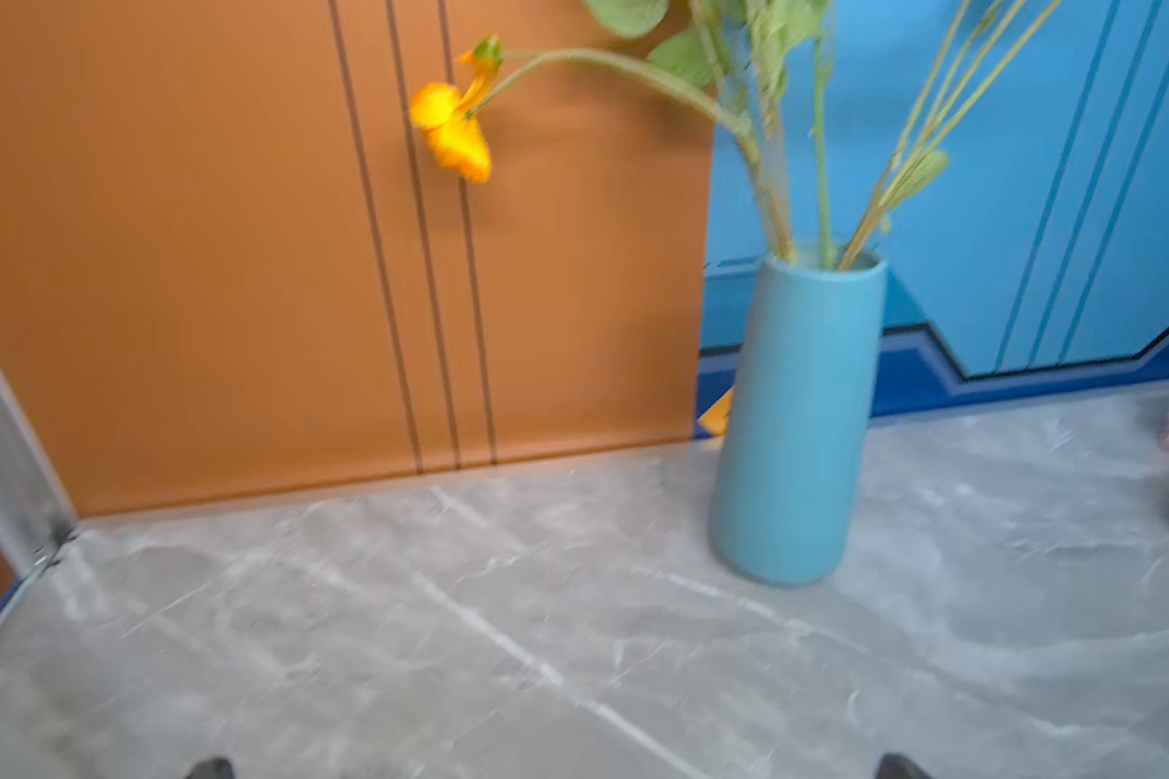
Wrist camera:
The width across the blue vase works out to 0.084 m.
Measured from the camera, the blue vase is 0.422 m away.
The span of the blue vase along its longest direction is 0.209 m.
